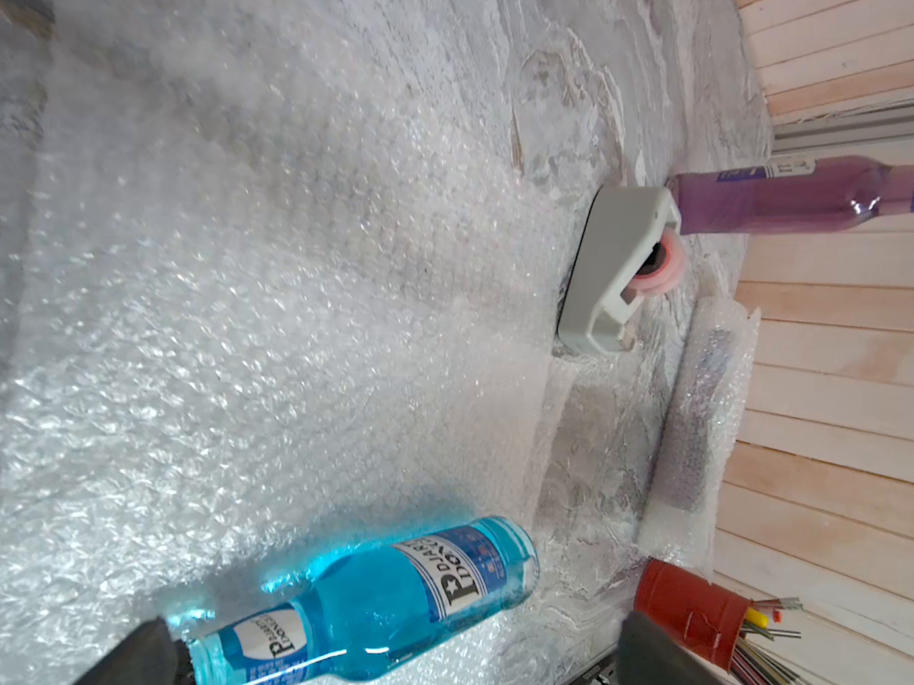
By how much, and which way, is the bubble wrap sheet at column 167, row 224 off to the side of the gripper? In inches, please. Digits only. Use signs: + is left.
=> 3.1
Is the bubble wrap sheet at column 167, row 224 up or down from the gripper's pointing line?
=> up
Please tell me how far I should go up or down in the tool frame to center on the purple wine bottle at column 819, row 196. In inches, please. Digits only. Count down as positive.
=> -1.9
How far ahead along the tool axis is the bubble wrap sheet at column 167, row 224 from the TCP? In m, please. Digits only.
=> 0.103
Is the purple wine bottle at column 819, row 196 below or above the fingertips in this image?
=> above
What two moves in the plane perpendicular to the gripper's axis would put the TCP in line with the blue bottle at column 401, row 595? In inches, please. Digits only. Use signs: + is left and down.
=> -0.2, 3.7
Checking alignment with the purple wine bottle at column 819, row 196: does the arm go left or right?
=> right
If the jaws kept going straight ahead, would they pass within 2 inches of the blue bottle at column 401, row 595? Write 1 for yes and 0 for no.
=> 0
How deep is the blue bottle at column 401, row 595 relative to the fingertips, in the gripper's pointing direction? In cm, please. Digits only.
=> 8.5
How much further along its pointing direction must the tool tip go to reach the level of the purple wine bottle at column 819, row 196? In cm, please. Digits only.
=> 30.4
